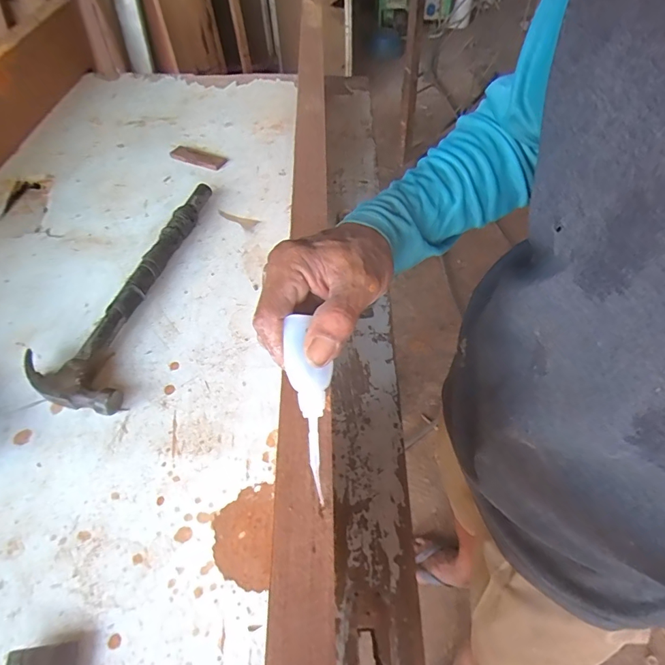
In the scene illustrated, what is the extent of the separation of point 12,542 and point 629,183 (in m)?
0.503

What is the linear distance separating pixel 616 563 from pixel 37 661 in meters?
0.455

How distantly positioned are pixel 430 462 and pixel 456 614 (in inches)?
14.63

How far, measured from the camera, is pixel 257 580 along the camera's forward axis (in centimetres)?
33.9

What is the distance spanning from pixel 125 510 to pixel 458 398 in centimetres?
37.8

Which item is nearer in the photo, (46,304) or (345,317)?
(345,317)

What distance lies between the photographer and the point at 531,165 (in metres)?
0.398

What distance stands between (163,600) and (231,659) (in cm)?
6.8

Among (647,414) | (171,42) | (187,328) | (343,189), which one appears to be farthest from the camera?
(171,42)

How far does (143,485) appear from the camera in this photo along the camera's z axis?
386 millimetres

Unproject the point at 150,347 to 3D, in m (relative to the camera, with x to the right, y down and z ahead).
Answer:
(-0.197, 0.017, 0.471)

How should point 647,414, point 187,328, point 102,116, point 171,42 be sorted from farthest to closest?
1. point 171,42
2. point 102,116
3. point 187,328
4. point 647,414

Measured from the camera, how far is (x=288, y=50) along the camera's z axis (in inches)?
86.11

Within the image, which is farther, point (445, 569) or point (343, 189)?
point (445, 569)

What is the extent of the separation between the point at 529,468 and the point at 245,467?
0.257 meters

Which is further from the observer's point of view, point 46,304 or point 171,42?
point 171,42

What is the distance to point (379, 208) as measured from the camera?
329mm

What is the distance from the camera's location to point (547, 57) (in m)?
0.333

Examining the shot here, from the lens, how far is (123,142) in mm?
706

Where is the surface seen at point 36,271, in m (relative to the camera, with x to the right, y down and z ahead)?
(-0.369, -0.076, 0.544)

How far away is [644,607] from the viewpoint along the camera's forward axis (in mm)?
402

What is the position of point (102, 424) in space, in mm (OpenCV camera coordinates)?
(-220, 88, 417)

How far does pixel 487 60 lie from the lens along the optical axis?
2040 mm
